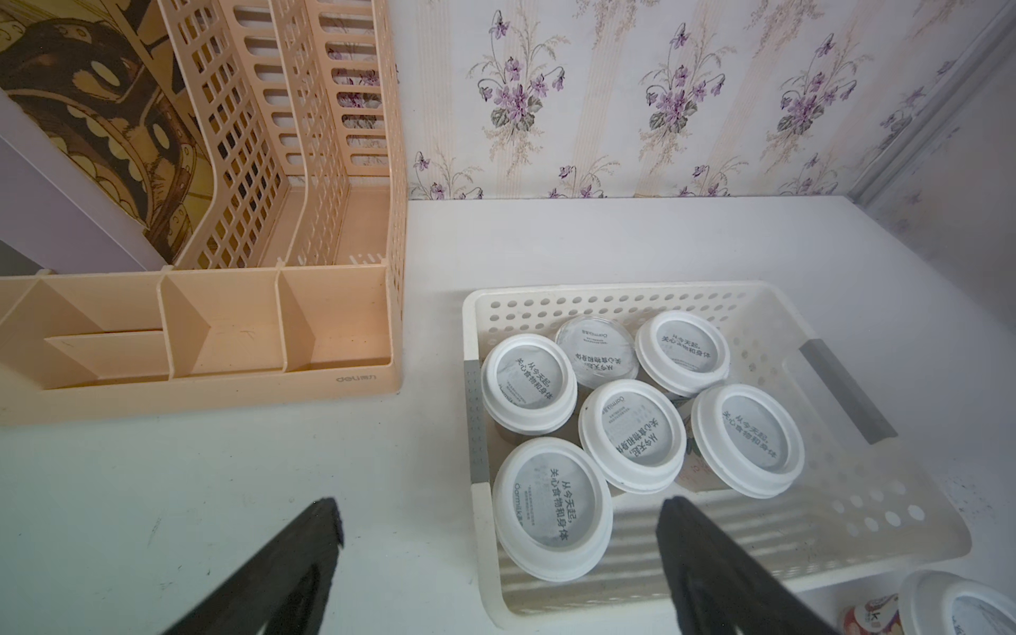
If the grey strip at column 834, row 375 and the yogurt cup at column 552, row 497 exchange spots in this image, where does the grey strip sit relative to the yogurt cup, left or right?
left
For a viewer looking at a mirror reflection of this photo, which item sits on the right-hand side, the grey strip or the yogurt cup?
the yogurt cup
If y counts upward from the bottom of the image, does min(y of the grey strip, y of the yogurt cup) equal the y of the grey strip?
no
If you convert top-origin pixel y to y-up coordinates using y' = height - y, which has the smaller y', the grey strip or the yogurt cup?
the yogurt cup
